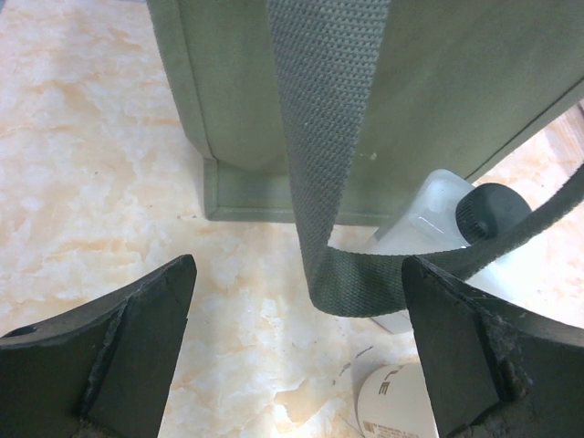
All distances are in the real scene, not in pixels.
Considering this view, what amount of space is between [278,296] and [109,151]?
0.721 ft

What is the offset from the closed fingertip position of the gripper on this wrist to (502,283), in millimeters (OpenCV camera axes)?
(102, 13, 27)

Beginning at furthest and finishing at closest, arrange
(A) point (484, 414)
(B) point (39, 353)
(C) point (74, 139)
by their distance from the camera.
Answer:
(C) point (74, 139), (A) point (484, 414), (B) point (39, 353)

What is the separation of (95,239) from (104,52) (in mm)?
231

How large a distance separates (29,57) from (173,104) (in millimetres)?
164

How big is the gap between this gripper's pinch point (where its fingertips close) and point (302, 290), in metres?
0.18

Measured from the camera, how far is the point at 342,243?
1.145 ft

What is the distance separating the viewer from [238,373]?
286 millimetres

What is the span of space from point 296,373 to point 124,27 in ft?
1.42

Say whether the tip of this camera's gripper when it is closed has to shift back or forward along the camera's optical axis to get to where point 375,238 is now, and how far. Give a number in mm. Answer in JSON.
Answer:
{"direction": "forward", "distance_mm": 99}

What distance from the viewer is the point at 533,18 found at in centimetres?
16.8

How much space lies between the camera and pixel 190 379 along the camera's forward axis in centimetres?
27.9

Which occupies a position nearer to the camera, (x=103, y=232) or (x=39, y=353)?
(x=39, y=353)

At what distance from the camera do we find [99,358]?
79mm

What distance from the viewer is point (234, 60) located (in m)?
0.19

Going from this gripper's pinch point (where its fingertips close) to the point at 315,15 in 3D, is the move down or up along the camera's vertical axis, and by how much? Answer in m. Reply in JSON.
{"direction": "up", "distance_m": 0.071}

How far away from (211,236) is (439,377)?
0.26 meters

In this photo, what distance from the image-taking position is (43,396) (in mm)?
63

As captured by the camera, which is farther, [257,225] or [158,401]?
[257,225]

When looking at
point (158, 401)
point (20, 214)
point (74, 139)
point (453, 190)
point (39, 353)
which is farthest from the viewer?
point (74, 139)

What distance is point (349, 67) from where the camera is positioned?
0.10 metres

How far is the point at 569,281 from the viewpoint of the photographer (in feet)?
1.22

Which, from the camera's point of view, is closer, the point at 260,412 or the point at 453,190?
the point at 453,190

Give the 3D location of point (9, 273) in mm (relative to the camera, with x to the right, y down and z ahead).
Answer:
(-236, 44, 290)

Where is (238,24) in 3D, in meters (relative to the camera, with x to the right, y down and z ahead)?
(-0.028, -0.094, 0.170)

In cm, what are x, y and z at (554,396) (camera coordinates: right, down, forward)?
(4.5, 3.1, 6.1)

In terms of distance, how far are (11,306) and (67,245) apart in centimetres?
6.1
